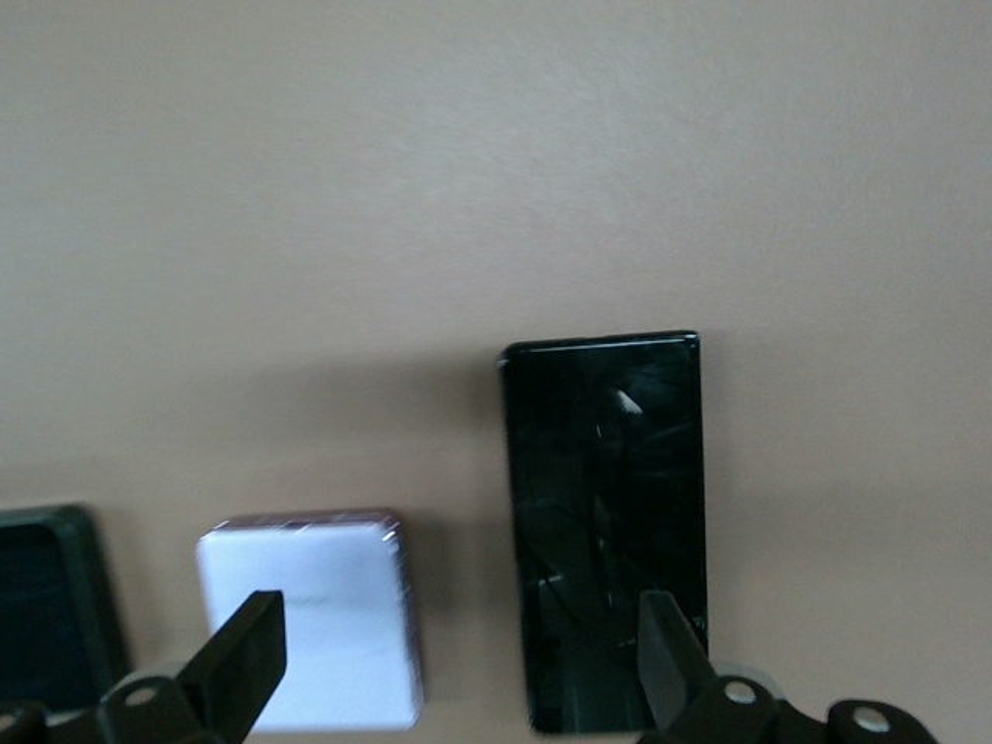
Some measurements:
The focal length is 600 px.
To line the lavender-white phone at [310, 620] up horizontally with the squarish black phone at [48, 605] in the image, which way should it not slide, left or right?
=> Right.
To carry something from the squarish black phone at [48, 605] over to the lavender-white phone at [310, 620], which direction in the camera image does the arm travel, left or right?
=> Right.
